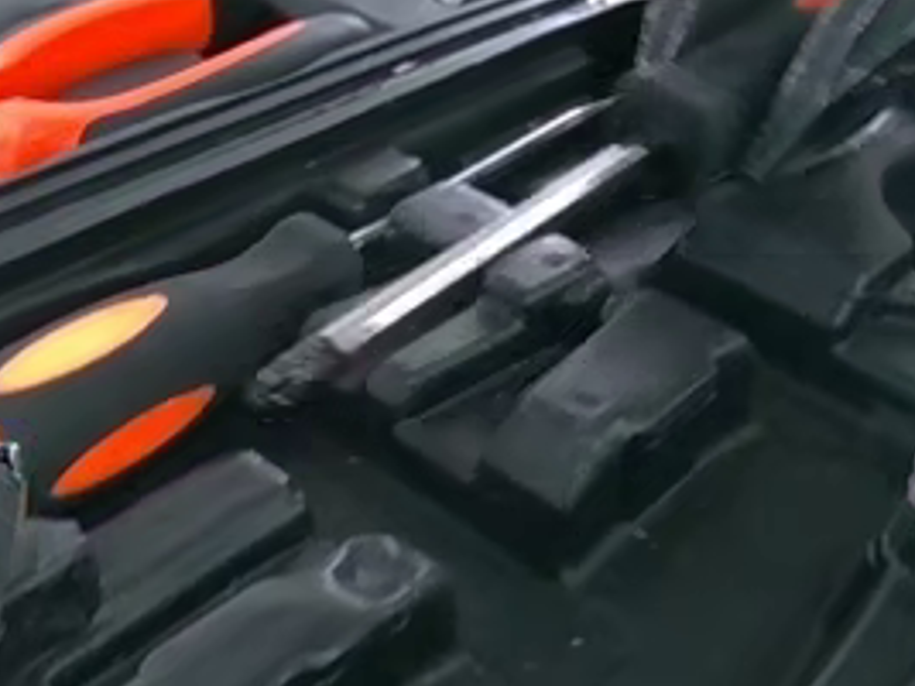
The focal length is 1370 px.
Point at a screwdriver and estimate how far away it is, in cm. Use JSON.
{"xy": [104, 385], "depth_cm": 19.4}
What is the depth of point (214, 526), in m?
0.187
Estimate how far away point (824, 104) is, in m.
0.244
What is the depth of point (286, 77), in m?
0.256
